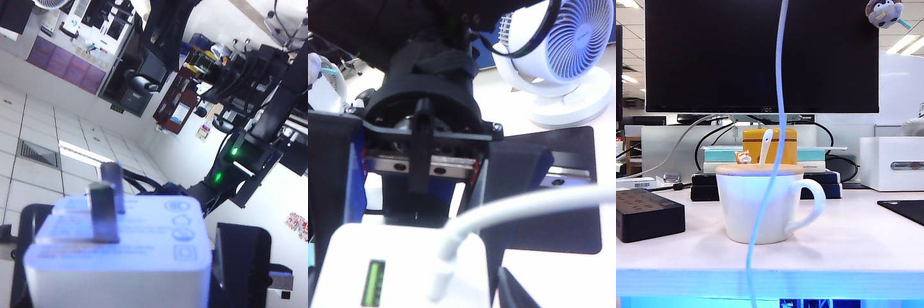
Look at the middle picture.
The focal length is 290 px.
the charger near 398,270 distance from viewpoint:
8 cm
